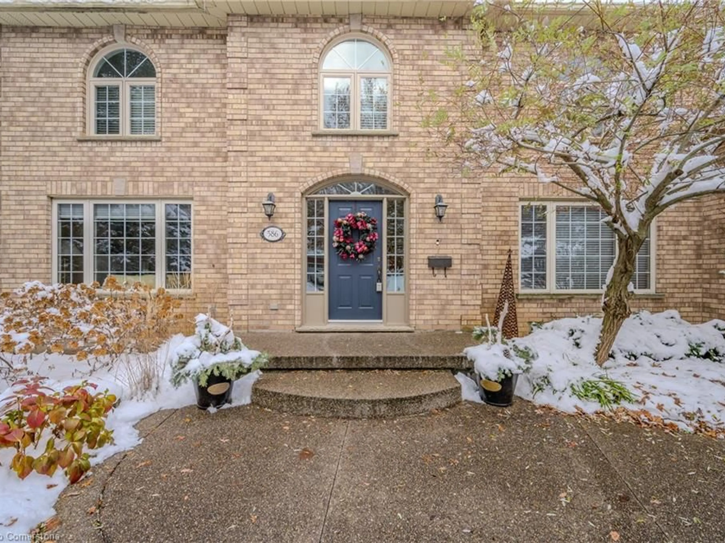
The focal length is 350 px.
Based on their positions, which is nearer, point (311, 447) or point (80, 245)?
point (311, 447)

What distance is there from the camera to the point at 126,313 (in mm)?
4412

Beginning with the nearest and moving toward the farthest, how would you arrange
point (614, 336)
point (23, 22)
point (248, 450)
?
point (248, 450)
point (614, 336)
point (23, 22)

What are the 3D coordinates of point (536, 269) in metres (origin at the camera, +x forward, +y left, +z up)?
(5.89, -2.87, 0.04)

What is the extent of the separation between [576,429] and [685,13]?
12.1 feet

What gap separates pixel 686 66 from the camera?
2.78 meters

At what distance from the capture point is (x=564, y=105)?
349 centimetres

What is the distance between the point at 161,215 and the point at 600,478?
6.36 meters

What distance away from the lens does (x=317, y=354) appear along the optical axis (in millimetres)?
4200

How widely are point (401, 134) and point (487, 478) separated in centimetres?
462

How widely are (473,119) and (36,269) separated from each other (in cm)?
684

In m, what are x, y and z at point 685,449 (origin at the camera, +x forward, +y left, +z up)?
(2.92, -2.63, -1.46)

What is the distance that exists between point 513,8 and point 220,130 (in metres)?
4.33

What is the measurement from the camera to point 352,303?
5.65m

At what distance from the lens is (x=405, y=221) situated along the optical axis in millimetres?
5596

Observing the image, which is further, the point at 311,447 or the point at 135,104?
the point at 135,104

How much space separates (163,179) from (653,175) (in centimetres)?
653

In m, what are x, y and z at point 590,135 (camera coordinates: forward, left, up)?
(4.48, -2.86, 1.72)

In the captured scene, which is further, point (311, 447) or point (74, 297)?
point (74, 297)

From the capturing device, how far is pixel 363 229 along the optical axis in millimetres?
5528

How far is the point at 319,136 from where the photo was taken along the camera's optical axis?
5421 mm

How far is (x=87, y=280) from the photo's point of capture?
18.7 feet

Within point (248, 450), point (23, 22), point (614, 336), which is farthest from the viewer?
point (23, 22)
